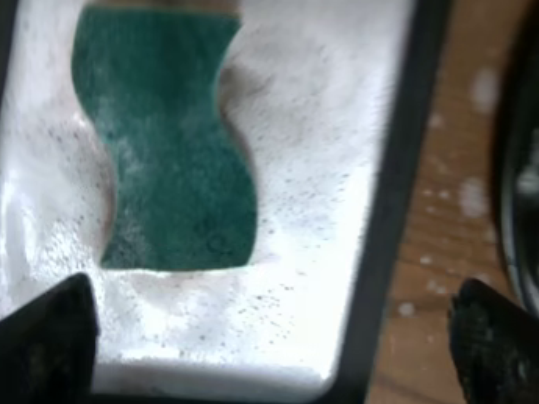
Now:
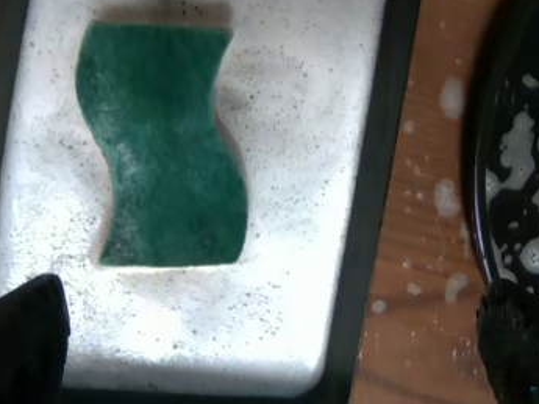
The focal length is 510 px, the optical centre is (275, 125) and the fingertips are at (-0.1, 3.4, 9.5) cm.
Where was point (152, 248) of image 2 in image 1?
[156, 251]
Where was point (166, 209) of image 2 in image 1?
[170, 211]
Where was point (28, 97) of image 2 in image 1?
[22, 83]
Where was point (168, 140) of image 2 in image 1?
[170, 138]
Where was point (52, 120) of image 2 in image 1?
[47, 110]
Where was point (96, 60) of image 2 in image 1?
[92, 47]
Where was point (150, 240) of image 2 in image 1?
[154, 243]
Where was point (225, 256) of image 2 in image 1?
[235, 259]
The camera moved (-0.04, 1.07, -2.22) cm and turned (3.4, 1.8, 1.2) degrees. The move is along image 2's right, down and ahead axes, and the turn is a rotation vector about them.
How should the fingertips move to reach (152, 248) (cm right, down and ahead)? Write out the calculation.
In image 1: (156, 251)
Lens distortion: small
Without the rotation = (156, 251) rotated by (-3.4, -1.8, -1.2) degrees = (140, 287)
Shift in y = 287 - 248 = 39 px
Pixels from centre = 287 - 125 = 162 px
Depth = (focal length × move down - pixels from centre × move ahead) / shift = (510 × 1.07 - 162 × (-2.22)) / 39 = (545.7 - (-359.64)) / 39 = 905.34 / 39 = 23.2 cm
Right of the camera = (x - centre x) × depth / focal length = (152 - 275) × 23.2 / 510 = -5.6 cm
Down from the camera = (y - centre y) × depth / focal length = (248 - 125) × 23.2 / 510 = 5.6 cm
Offset = (right, down, depth) - fingertips = (-5.6, 5.6, 23.2) - (-0.1, 3.4, 9.5) = (-5.5, 2.2, 13.7) cm
Between the fingers? no
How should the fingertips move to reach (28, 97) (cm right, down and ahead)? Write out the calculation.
In image 1: (22, 83)
Lens distortion: small
Without the rotation = (22, 83) rotated by (-3.4, -1.8, -1.2) degrees = (2, 118)
Shift in x = 2 - 28 = -26 px
Pixels from centre = 2 - 275 = -273 px
Depth = (focal length × move right - pixels from centre × move ahead) / shift = (510 × (-0.04) - (-273) × (-2.22)) / (-26) = (-20.4 - 606.06) / (-26) = -626.46 / (-26) = 24.1 cm
Right of the camera = (x - centre x) × depth / focal length = (28 - 275) × 24.1 / 510 = -11.7 cm
Down from the camera = (y - centre y) × depth / focal length = (97 - 125) × 24.1 / 510 = -1.3 cm
Offset = (right, down, depth) - fingertips = (-11.7, -1.3, 24.1) - (-0.1, 3.4, 9.5) = (-11.6, -4.7, 14.6) cm
Between the fingers? no
